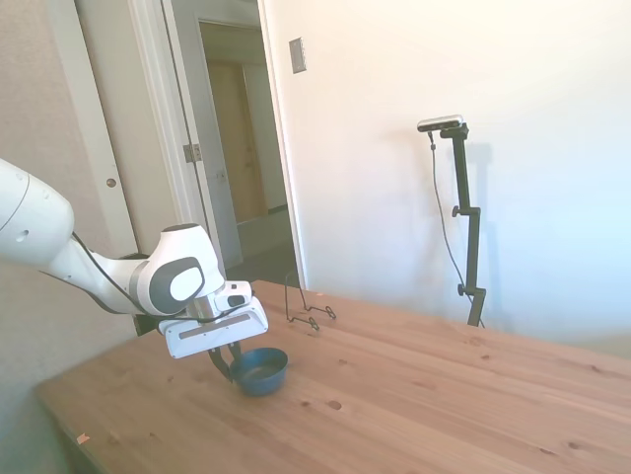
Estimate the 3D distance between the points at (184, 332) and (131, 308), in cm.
13.9
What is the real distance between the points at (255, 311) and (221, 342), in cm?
9.5
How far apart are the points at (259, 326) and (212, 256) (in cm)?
17.3
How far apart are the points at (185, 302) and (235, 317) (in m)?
0.142
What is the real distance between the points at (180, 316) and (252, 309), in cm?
14.1
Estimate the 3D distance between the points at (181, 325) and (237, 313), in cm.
10.7
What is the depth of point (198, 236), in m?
0.700
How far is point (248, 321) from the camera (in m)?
0.772
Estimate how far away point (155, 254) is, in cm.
65.8
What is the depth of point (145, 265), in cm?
64.2
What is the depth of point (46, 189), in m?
0.478
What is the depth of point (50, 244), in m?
0.476
